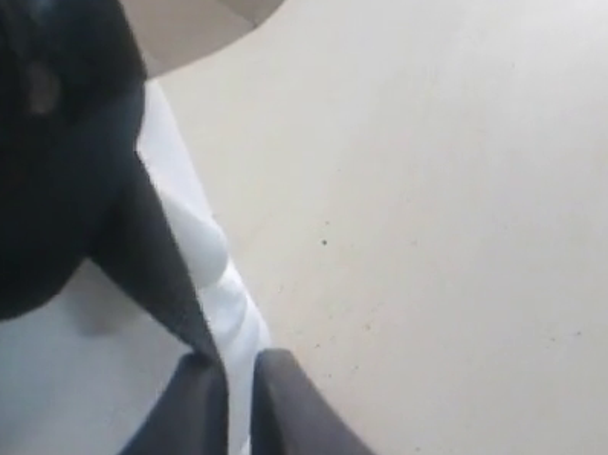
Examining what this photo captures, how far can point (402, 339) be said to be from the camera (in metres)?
0.391

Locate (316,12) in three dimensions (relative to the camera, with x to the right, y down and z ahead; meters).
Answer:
(0.009, -0.161, 0.572)

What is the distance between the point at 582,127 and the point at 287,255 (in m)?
0.182

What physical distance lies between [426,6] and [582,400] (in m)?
0.302

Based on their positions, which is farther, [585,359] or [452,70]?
[452,70]

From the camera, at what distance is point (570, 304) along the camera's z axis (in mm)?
383

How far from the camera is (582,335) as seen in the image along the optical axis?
1.224ft

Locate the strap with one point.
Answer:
[152, 264]

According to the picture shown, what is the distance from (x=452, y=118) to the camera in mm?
473

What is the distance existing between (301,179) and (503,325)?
15.6 cm

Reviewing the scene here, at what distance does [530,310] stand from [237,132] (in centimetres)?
23.1

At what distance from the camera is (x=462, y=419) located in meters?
0.360

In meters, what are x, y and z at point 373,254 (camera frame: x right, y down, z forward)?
(0.039, 0.015, 0.427)

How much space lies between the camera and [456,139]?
1.518 ft

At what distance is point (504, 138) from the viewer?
0.454 m

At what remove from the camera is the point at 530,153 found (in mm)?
442

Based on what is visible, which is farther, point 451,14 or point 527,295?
point 451,14
